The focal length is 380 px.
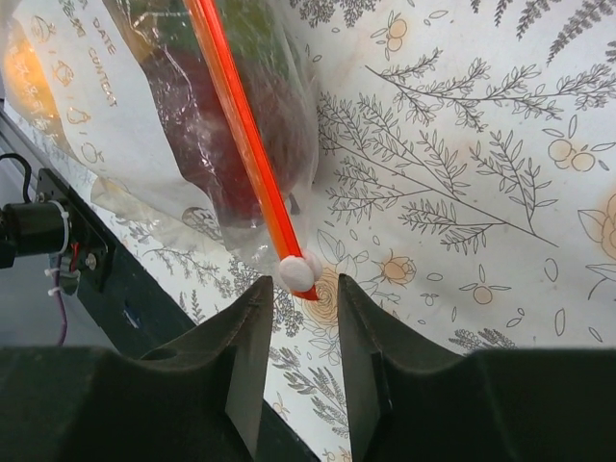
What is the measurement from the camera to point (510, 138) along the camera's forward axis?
17.9 centimetres

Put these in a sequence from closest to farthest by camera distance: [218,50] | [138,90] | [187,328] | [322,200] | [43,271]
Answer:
[218,50]
[138,90]
[322,200]
[187,328]
[43,271]

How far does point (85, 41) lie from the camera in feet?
0.514

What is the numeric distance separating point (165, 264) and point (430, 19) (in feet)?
0.959

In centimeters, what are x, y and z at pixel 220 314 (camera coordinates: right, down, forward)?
(-2.3, 2.1, 10.0)

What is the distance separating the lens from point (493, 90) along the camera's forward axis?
0.181m

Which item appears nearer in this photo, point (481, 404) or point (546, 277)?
point (481, 404)

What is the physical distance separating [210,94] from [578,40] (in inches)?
6.19

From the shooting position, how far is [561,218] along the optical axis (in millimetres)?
170

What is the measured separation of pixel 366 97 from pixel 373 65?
0.018 m

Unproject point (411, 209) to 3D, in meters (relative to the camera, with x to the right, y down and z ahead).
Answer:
(0.057, -0.014, 0.211)

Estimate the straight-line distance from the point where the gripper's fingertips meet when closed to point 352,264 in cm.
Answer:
9.2

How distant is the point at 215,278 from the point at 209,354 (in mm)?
249

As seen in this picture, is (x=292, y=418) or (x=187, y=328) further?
(x=187, y=328)

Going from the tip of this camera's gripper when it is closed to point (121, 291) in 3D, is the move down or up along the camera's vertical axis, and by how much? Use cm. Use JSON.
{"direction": "down", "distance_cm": 4.2}

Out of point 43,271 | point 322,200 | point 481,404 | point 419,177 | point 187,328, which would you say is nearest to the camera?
point 481,404

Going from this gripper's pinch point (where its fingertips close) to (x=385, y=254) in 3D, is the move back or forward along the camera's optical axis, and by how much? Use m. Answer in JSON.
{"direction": "forward", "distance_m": 0.073}

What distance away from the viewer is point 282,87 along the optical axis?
6.65 inches

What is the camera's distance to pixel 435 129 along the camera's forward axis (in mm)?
199

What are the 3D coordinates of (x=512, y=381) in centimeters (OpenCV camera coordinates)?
(1.8, 1.3, 3.2)

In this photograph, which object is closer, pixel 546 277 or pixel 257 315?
pixel 257 315

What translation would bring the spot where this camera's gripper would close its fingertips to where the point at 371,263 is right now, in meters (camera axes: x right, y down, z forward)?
(0.039, -0.002, 0.079)

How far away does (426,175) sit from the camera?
0.204 metres

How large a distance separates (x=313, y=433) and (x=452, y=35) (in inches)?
10.43

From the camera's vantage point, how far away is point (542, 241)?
17.5 cm

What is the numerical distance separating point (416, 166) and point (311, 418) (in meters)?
0.188

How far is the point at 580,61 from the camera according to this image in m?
0.160
